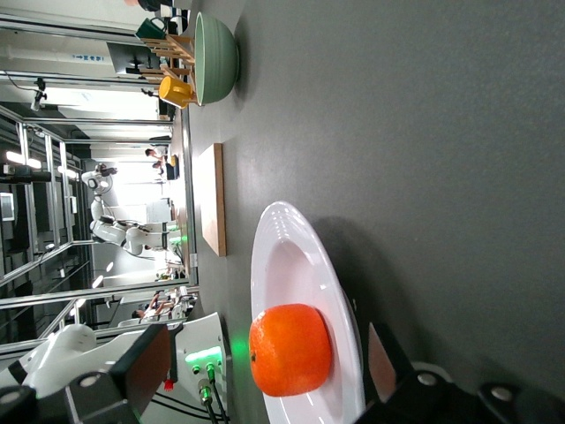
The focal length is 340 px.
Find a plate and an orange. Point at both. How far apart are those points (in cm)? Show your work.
Plate: at (293, 271), depth ~ 30.4 cm
Orange: at (289, 339), depth ~ 23.6 cm
Gap across the image ~ 3.6 cm
Depth gap = 30.4 - 23.6 = 6.8 cm
Distance = sqrt(gap across the image**2 + depth gap**2) = sqrt(3.6**2 + 6.8**2) = 7.7 cm
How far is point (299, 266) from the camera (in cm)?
29.2
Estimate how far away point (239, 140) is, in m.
0.540
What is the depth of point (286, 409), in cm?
30.6
